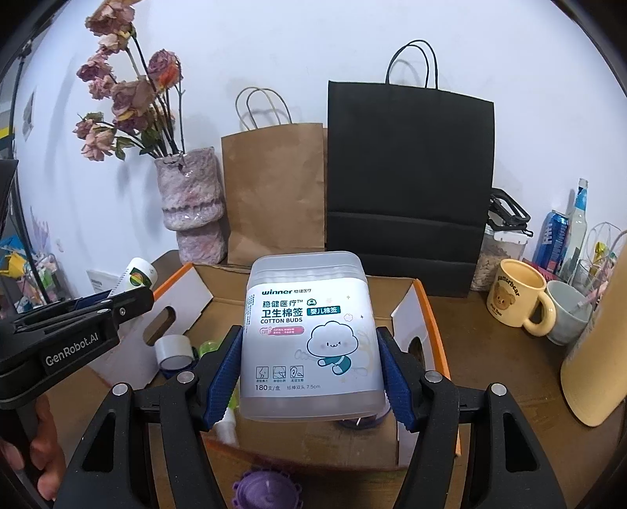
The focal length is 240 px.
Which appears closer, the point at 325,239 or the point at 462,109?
the point at 462,109

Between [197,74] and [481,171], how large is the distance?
0.577 metres

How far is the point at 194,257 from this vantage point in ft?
1.465

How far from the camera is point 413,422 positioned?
5.8 cm

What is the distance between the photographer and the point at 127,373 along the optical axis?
190 mm

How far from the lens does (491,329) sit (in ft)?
0.910

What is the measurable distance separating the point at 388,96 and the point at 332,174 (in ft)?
0.468

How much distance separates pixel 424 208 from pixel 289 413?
32.2 centimetres

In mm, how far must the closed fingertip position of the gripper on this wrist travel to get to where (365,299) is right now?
38

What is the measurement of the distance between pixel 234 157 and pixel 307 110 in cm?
16.2

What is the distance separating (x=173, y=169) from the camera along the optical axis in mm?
350

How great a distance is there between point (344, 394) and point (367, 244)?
0.297 metres

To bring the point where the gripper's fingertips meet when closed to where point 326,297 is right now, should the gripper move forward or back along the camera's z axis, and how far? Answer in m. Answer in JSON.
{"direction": "back", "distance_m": 0.020}

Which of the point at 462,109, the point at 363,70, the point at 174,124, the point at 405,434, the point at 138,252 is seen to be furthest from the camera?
the point at 138,252

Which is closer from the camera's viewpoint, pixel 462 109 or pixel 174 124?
pixel 462 109

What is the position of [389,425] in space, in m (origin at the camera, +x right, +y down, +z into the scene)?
(0.075, 0.151, 0.183)

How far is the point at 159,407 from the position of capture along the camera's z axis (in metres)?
0.059

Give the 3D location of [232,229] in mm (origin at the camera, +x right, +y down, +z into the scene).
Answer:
(-159, -75, 471)

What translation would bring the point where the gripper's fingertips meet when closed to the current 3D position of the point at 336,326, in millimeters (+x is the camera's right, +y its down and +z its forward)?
(10, -10, -29)

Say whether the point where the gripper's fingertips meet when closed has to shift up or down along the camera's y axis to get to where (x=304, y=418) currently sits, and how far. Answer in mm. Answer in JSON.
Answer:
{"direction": "down", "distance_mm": 23}

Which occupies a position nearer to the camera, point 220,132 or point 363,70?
point 363,70

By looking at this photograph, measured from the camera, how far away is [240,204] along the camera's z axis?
17.14 inches

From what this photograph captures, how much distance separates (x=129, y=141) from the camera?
0.322 m

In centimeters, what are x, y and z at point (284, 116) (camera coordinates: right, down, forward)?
(-4.7, -27.9, 38.7)

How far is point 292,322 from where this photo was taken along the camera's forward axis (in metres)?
0.102

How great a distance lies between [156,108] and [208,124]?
141mm

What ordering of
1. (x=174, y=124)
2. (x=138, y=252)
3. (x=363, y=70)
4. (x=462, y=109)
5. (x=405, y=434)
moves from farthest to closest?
1. (x=138, y=252)
2. (x=174, y=124)
3. (x=363, y=70)
4. (x=462, y=109)
5. (x=405, y=434)
